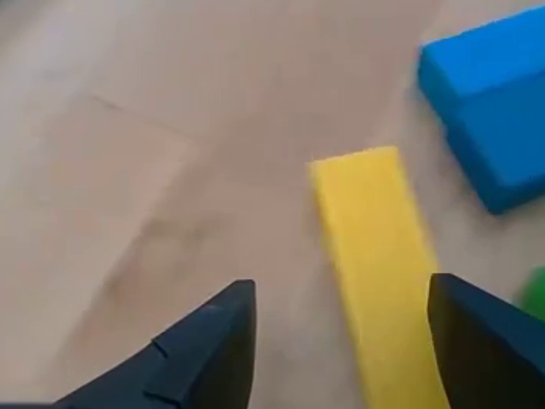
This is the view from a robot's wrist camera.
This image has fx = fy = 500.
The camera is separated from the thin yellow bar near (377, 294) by 123 millimetres.
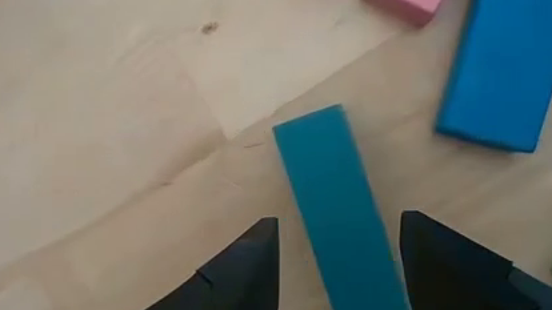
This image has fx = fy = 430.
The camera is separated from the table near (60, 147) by 163 millimetres.
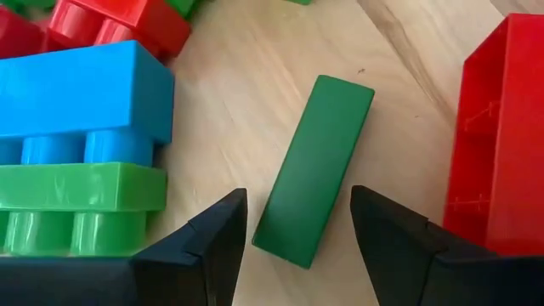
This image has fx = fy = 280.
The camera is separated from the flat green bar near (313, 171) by 107 millimetres.
